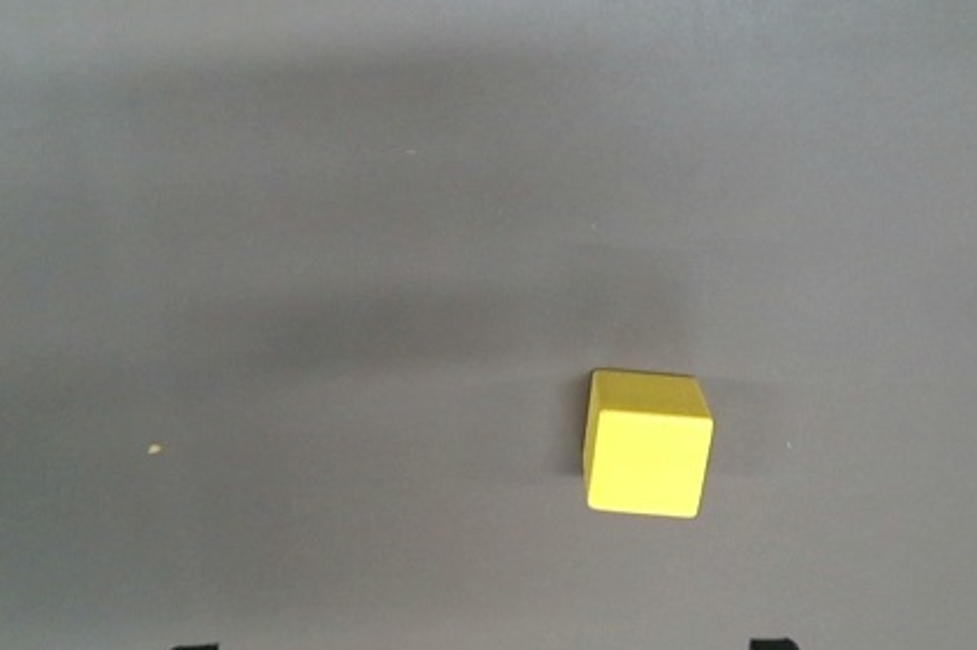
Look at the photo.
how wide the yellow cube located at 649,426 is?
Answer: The breadth of the yellow cube located at 649,426 is about 5.2 cm.
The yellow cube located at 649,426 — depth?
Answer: The z-distance from the camera to the yellow cube located at 649,426 is 38.2 cm.
